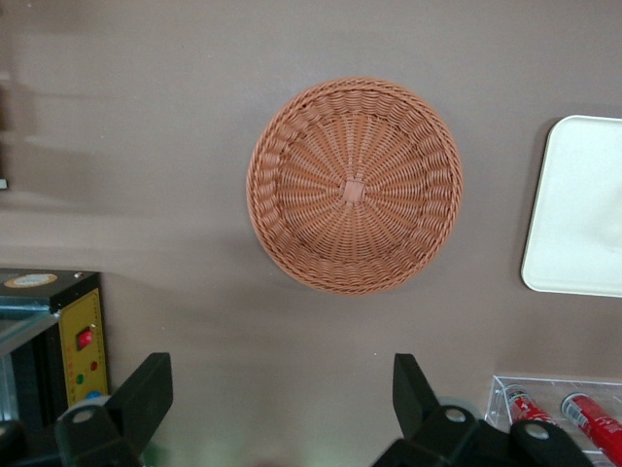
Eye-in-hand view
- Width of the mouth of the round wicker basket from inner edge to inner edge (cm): 27 cm
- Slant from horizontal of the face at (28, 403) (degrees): 3 deg
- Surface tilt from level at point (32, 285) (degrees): 88 deg
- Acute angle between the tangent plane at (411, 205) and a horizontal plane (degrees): 9 deg
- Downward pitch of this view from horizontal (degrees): 79 deg
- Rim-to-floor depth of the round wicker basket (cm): 5 cm
